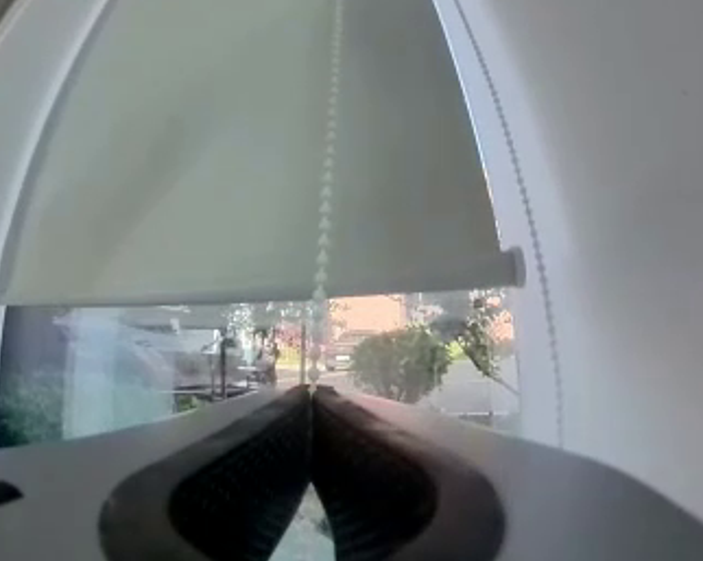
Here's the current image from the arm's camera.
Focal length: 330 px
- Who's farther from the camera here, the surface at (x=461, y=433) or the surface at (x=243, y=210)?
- The surface at (x=243, y=210).
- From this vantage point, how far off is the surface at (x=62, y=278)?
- Roughly 31 cm.
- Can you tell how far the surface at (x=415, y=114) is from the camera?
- Roughly 22 cm.
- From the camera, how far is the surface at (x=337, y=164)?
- Roughly 23 cm.
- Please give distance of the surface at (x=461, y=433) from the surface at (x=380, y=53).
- Roughly 27 cm.
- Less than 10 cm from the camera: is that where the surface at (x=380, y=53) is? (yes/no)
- No.
